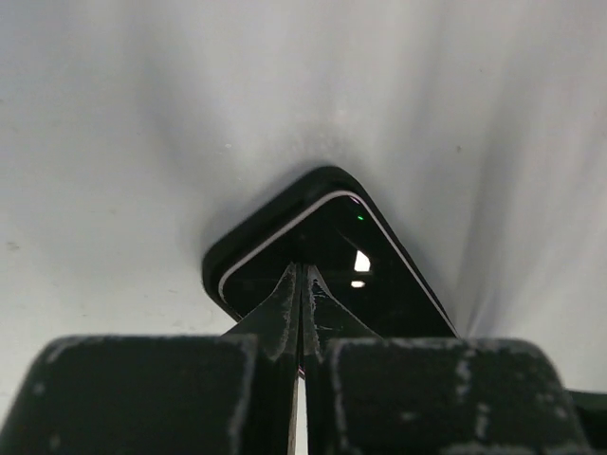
Comparing the spot at pixel column 382, row 61 and the spot at pixel column 490, row 131, the smaller distance from the camera belongs to the spot at pixel column 382, row 61.
The spot at pixel column 87, row 119 is at a depth of 4.8 in.
The spot at pixel column 340, row 263 appears at a camera distance of 6.6 in.
